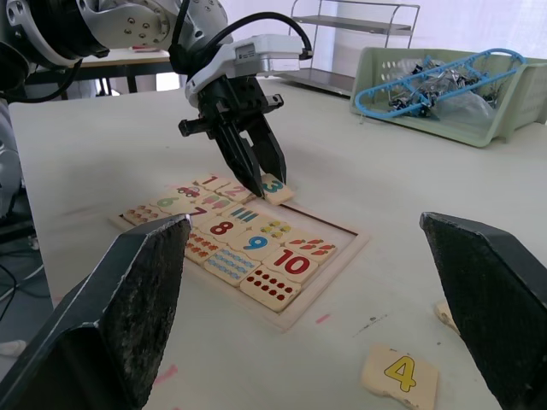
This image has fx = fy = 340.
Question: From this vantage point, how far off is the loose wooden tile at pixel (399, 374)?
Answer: About 6.8 inches.

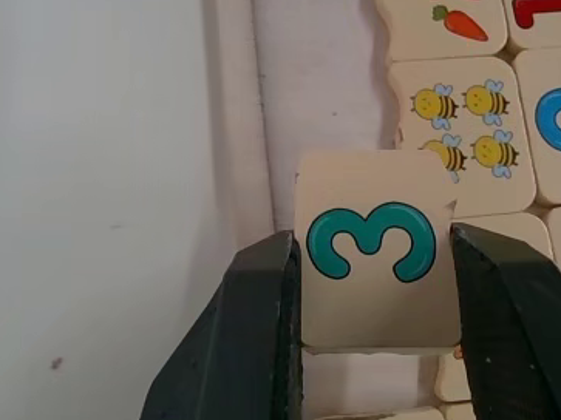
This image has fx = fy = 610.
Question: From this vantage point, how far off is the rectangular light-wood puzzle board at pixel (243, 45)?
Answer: About 5.3 inches.

